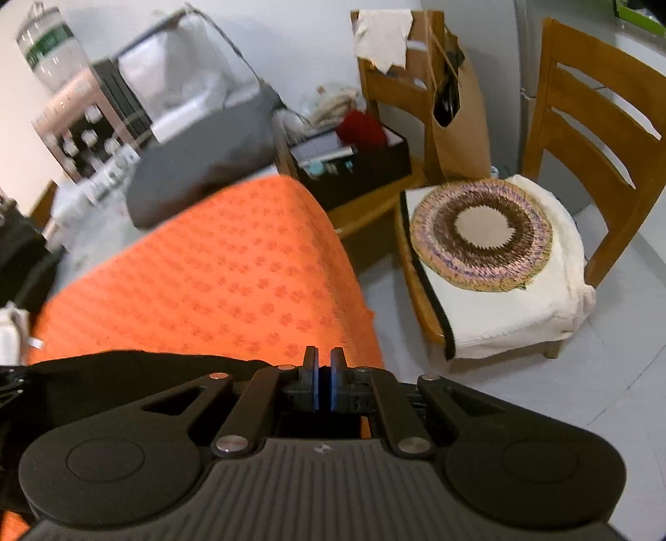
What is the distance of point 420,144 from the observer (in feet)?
2.805

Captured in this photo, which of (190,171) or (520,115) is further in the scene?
(520,115)

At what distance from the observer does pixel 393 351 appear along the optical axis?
103.5 cm

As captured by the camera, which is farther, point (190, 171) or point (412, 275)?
point (412, 275)

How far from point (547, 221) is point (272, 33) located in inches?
38.69

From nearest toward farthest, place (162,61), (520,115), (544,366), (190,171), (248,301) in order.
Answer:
(248,301) → (190,171) → (162,61) → (520,115) → (544,366)

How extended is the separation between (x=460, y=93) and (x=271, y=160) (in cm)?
47.1

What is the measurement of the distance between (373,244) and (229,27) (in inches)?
39.83

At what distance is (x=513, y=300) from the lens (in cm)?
53.6

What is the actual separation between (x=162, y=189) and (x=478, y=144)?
680 mm

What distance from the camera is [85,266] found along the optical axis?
454 millimetres

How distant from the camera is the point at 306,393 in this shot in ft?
0.295

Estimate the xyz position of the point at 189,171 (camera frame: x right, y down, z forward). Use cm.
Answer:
(-19.4, -15.3, 39.3)

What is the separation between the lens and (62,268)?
19.88 inches

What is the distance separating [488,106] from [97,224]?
3.859 ft

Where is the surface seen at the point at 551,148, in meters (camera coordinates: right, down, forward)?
(0.536, -0.310, 0.543)

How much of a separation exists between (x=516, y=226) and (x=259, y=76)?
0.909 m

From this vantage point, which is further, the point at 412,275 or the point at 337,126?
the point at 337,126

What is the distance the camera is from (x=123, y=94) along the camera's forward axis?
2.224 ft

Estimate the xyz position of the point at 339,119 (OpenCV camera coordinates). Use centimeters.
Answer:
(4.5, -50.2, 88.2)

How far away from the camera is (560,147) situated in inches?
20.14

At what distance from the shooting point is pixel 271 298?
0.878ft

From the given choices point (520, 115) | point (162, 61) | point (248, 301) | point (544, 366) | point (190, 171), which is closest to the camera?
point (248, 301)
